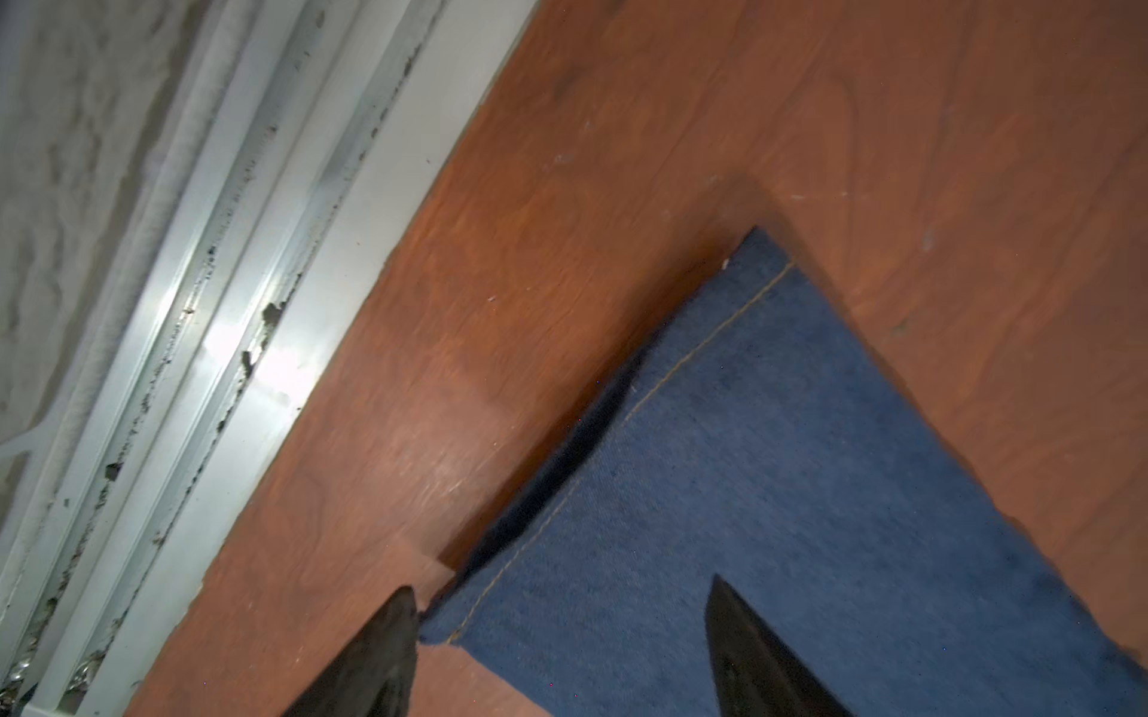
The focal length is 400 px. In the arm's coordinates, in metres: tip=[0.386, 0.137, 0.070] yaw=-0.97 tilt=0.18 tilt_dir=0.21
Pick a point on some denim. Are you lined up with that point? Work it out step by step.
Denim: at (751, 461)
Where the gripper would land: (551, 481)
Error right in the picture ≈ 0.074 m
Error up in the picture ≈ 0.003 m
Picture right, in the arm's axes = (cos(yaw), sin(yaw)) = (cos(-0.97), sin(-0.97)) = (0.565, -0.825)
Picture up, in the arm's axes = (-sin(yaw), cos(yaw)) = (0.825, 0.565)
Move = error right × picture right + error up × picture up = 0.074 × (0.565, -0.825) + 0.003 × (0.825, 0.565) = (0.044, -0.059) m
Goal = tip + move = (0.386, 0.137) + (0.044, -0.059) = (0.430, 0.078) m
Distance to move = √(0.044² + (-0.059)²) = 0.074 m
Lined up (within 0.02 m)? 0.074 ≥ 0.02, so no
